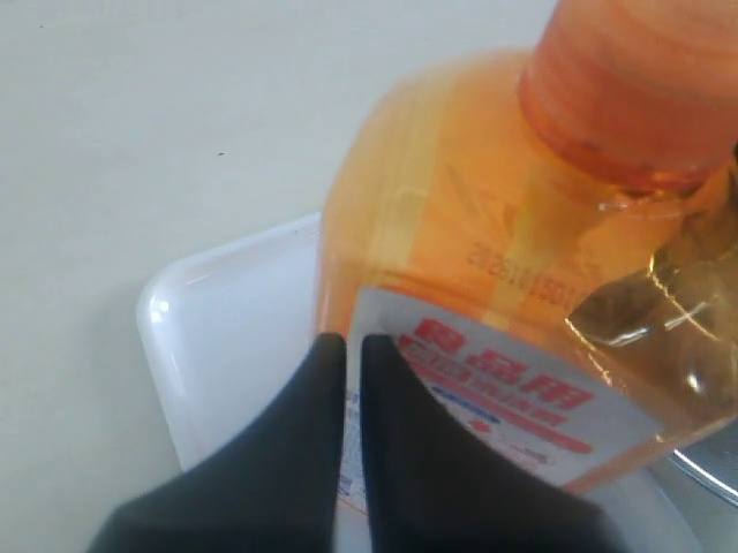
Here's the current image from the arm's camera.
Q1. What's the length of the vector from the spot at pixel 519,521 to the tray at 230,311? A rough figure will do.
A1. About 11 inches.

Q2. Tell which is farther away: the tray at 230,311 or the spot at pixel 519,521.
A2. It would be the tray at 230,311.

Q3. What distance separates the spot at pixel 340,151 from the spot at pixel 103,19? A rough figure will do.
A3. Estimated: 9 inches.

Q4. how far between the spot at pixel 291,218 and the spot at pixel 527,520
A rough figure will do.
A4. ~12 inches

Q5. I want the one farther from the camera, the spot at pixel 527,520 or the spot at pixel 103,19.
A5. The spot at pixel 103,19 sits farther back.

